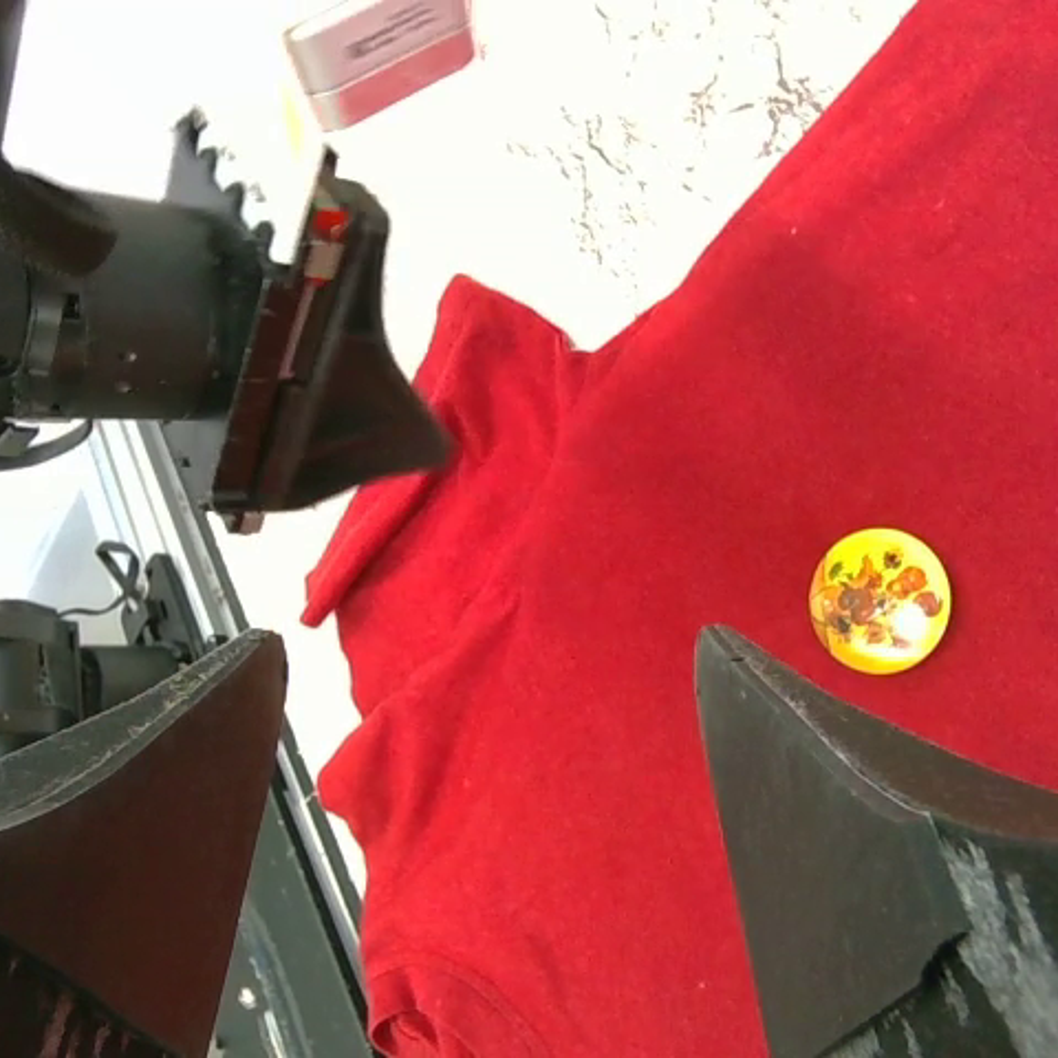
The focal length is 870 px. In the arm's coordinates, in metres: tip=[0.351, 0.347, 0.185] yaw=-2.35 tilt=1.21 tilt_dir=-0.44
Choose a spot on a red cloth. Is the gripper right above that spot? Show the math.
Red cloth: at (948, 336)
Going straight down, the gripper lands at: (848, 672)
Offset right in the image ≈ 0.040 m
Offset up in the image ≈ 0.099 m
Image right, in the arm's axes = (cos(yaw), sin(yaw)) = (cos(-2.35), sin(-2.35)) = (-0.703, -0.711)
Image up, in the arm's axes = (-sin(yaw), cos(yaw)) = (0.711, -0.703)
Move = offset right * image right + offset up * image up = 0.040 * (-0.703, -0.711) + 0.099 * (0.711, -0.703) = (0.042, -0.098) m
New position = tip + move = (0.351, 0.347) + (0.042, -0.098) = (0.393, 0.249) m
Distance to move = sqrt(0.042^2 + (-0.098)^2) = 0.107 m
Lined up (within 0.02 m)? 0.107 >= 0.02, so no
